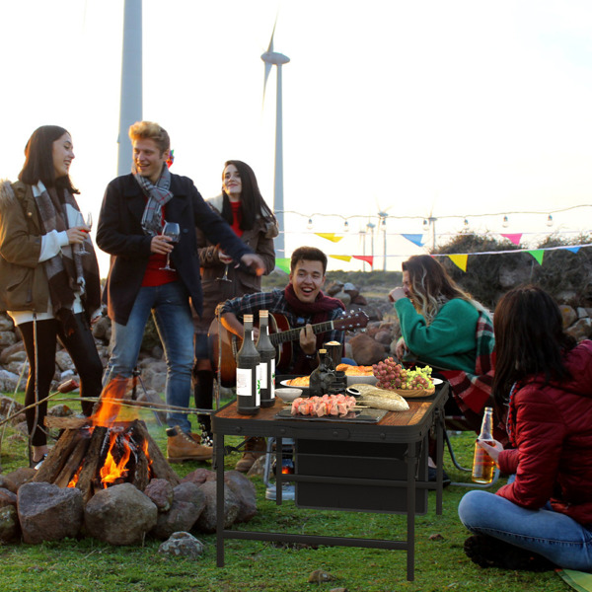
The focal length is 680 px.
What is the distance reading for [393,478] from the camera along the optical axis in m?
2.87

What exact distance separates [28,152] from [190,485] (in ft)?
7.53

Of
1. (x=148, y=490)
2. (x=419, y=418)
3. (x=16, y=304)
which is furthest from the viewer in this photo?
(x=16, y=304)

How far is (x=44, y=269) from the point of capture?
4020 mm

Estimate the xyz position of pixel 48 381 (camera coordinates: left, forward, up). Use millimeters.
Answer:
(1496, 4113, -517)

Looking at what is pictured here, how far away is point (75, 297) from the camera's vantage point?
4.12 metres

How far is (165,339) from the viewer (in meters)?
4.39

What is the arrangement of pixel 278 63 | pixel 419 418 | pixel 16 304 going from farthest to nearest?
pixel 278 63 → pixel 16 304 → pixel 419 418

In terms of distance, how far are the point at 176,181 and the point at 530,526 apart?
3.02 metres

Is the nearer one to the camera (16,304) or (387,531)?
(387,531)

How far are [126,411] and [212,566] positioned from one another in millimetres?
1073

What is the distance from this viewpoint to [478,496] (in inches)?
104

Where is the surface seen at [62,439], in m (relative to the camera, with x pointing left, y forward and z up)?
(1.15, 3.35, -0.71)

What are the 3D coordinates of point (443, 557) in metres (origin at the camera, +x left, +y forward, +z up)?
(-0.62, 2.85, -1.10)

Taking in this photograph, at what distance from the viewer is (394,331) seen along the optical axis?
33.9 ft

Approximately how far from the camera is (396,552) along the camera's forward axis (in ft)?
9.82

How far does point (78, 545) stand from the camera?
2967 mm

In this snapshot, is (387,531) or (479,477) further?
(479,477)

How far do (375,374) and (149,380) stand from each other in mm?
5785

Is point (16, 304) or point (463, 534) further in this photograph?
point (16, 304)

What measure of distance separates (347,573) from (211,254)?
109 inches

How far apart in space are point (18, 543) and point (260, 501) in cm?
125

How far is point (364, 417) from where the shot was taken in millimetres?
2490
